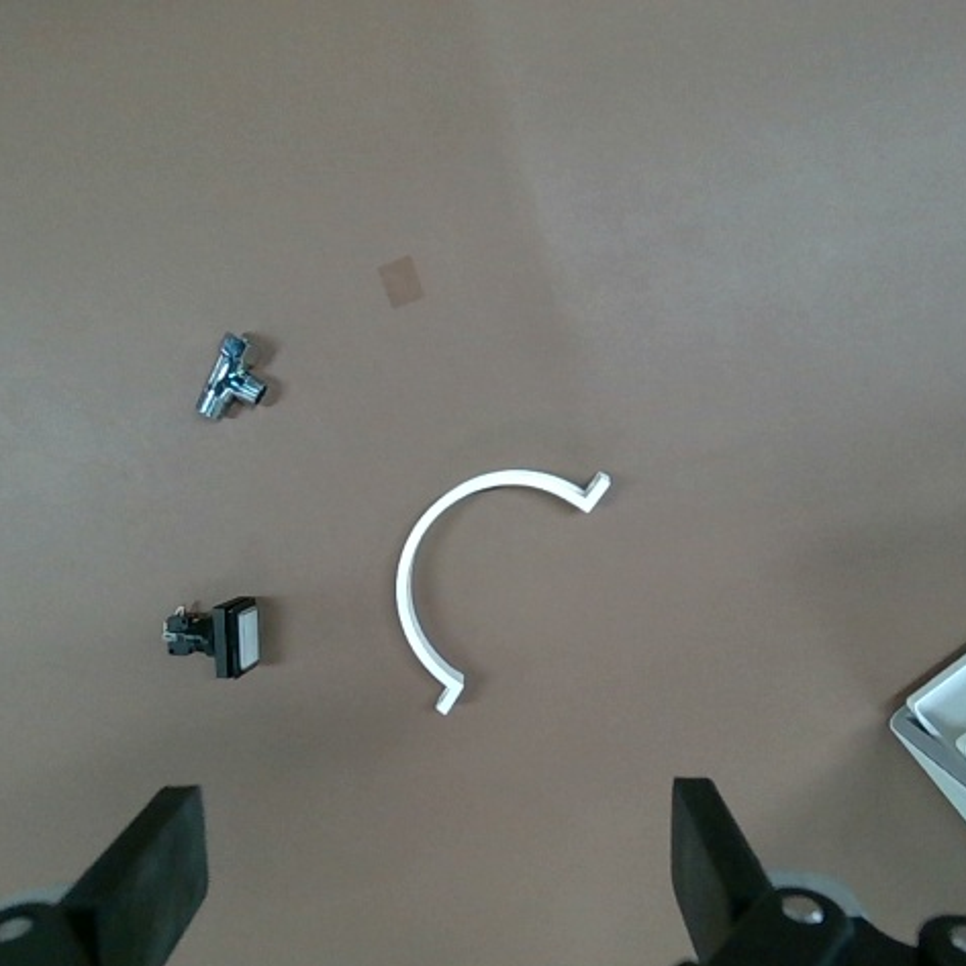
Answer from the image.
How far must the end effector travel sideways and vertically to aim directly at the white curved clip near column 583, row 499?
70 millimetres to the right, 30 millimetres up.
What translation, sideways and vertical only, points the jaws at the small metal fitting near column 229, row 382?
167 millimetres to the left, 108 millimetres up.
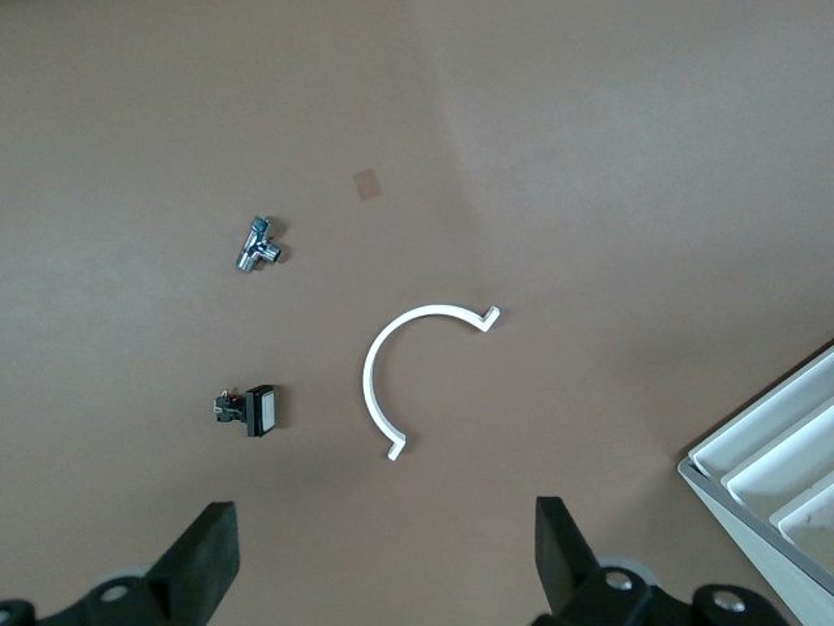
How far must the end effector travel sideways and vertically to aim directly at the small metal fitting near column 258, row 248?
162 millimetres to the left, 104 millimetres up.
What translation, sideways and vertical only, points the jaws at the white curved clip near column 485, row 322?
77 millimetres to the right, 26 millimetres up.
